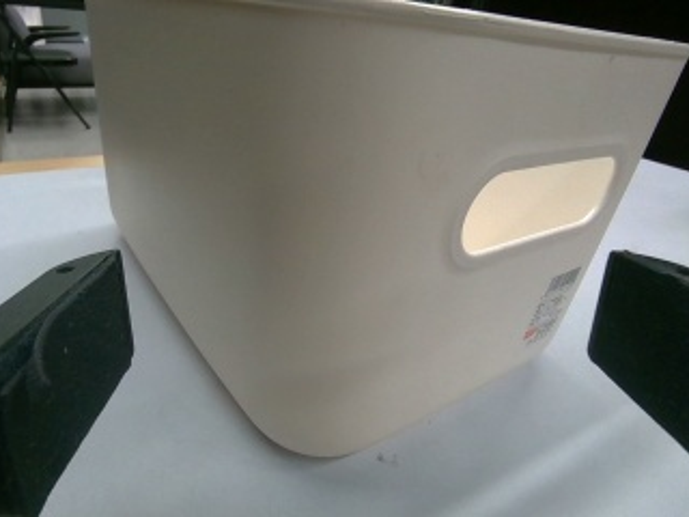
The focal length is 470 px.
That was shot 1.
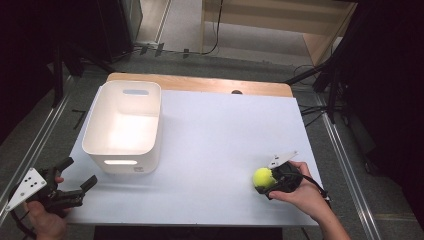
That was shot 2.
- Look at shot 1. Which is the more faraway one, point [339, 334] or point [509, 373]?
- point [509, 373]
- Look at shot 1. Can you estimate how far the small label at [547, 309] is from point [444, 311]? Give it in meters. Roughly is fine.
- roughly 0.08 meters
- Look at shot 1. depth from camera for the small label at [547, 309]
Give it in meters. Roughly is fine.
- roughly 0.21 meters
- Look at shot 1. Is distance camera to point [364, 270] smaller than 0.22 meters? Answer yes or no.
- yes
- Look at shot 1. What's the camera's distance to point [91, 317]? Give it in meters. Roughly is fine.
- roughly 0.08 meters
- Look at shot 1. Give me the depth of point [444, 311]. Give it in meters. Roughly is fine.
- roughly 0.16 meters
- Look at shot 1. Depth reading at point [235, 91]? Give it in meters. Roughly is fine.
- roughly 0.12 meters
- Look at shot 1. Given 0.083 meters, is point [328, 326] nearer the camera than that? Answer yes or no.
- no
